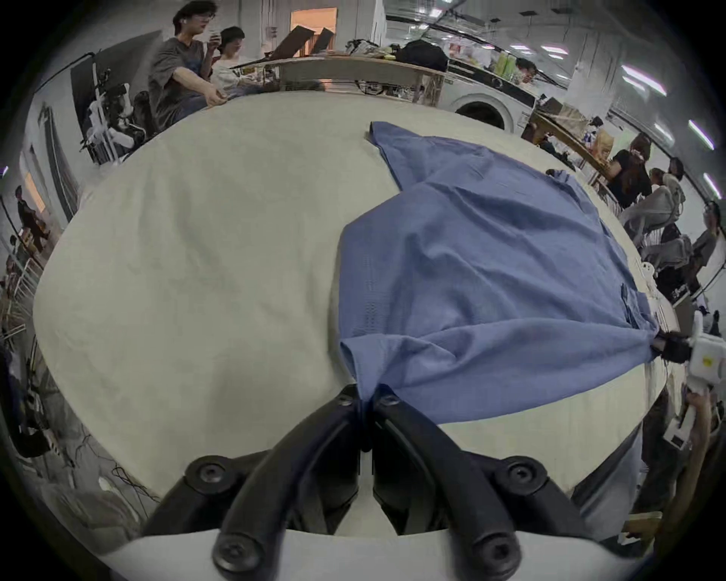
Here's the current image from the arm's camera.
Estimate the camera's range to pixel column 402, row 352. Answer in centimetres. ~12 centimetres.
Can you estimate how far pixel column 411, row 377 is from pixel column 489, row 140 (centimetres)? ~65 centimetres.
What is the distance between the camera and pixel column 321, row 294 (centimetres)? ~14 centimetres.
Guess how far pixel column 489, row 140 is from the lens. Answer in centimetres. ~44 centimetres.
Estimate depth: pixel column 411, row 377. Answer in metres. ~0.12 metres.
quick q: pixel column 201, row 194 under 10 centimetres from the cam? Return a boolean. False
